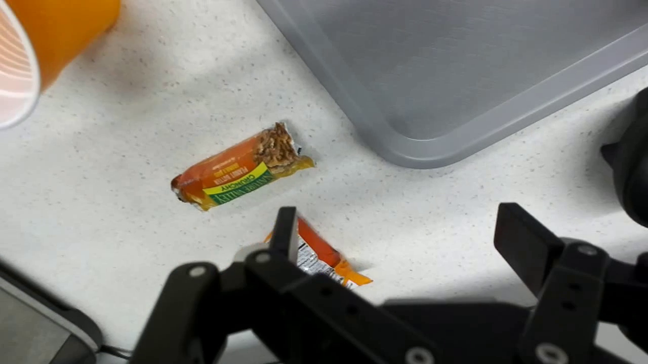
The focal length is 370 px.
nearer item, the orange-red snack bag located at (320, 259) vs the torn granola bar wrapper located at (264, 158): torn granola bar wrapper
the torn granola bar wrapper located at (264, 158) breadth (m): 0.042
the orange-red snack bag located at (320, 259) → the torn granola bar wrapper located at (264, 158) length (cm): 12.9
